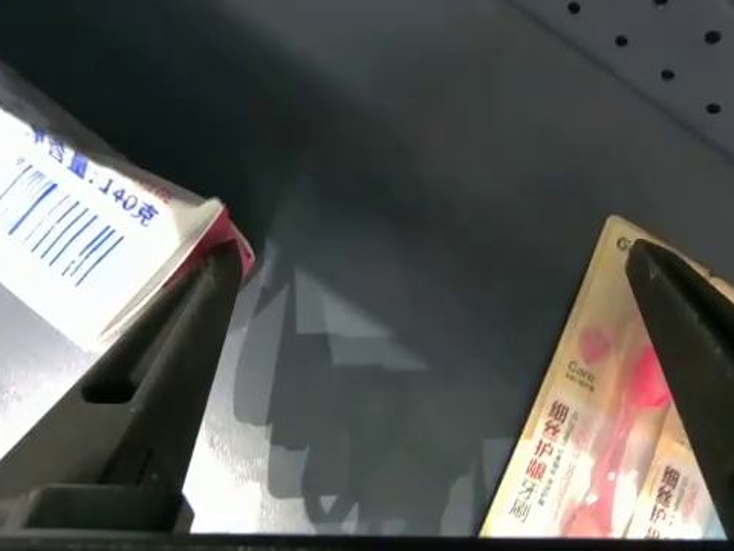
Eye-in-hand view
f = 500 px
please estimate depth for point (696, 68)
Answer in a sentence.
That's 20.0 centimeters.

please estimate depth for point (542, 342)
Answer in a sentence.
That's 18.2 centimeters.

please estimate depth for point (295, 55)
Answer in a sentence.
That's 19.6 centimeters.

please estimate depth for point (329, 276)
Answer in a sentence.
That's 17.7 centimeters.

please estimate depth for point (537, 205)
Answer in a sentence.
That's 19.6 centimeters.

